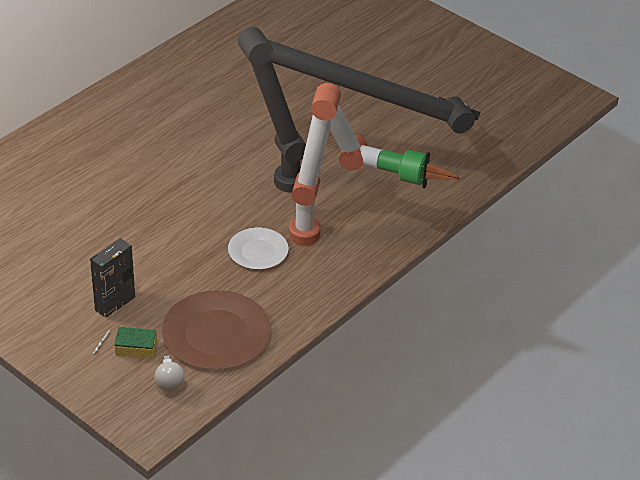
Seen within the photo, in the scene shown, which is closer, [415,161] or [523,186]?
[415,161]

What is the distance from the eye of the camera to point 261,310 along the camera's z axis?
12.044 ft

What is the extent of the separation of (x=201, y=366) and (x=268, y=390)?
0.836 meters

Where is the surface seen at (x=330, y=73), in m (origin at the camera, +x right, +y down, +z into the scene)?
(0.025, -0.392, 3.714)

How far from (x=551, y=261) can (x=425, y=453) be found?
2.825ft

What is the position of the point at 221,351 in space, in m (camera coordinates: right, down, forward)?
(-0.224, 0.254, 3.588)

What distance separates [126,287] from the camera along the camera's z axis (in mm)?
3661

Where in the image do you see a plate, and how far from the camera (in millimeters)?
(258, 248), 3840 millimeters

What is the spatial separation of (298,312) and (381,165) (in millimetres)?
398

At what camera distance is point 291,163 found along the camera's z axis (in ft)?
12.967

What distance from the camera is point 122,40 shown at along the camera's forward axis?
430.7cm

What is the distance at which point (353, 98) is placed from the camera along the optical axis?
4.291 meters

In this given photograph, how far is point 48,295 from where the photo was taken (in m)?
3.707

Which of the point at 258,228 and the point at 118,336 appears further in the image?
the point at 258,228

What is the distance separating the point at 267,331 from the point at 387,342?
0.935 metres

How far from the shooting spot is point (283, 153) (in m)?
3.914

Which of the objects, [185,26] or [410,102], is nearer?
[410,102]

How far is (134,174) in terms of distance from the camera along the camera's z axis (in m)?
4.032
